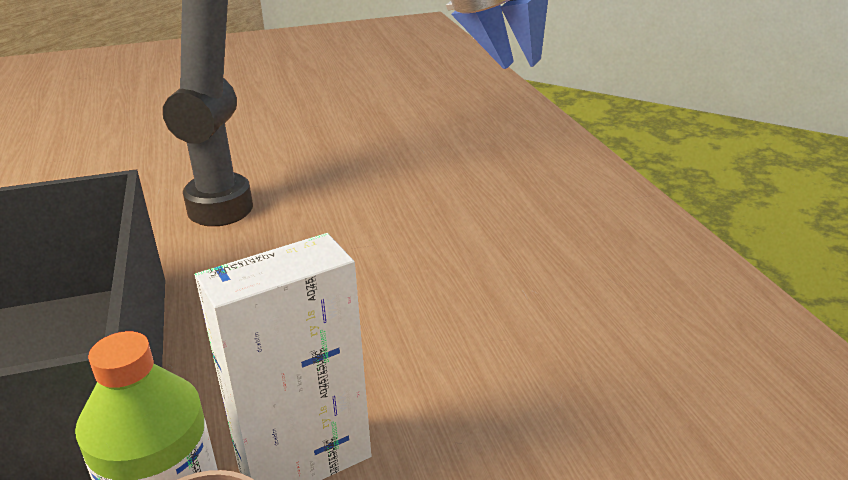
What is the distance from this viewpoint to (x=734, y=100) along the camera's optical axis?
3.118 metres

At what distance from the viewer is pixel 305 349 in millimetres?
448

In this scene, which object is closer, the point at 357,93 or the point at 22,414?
the point at 22,414

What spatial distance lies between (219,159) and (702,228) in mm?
513

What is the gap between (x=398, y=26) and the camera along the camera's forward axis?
1433 millimetres

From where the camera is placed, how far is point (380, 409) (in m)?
0.565

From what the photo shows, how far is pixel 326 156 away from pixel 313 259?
20.67 inches

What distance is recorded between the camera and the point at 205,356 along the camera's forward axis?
622 millimetres

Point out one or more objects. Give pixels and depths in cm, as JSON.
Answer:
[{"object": "bottle", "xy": [140, 417], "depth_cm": 39.1}]

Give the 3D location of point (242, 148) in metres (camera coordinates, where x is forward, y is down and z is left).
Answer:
(0.973, -0.120, 0.239)

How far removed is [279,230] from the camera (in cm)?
79.3

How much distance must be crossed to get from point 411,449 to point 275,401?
12.4 cm

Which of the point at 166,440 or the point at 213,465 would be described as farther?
the point at 213,465

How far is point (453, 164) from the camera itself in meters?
0.919

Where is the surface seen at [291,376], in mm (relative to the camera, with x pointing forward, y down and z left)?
(452, 83, 81)

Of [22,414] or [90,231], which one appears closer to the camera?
[22,414]

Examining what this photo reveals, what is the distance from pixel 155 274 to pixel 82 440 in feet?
0.918

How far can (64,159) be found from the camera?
3.136 feet
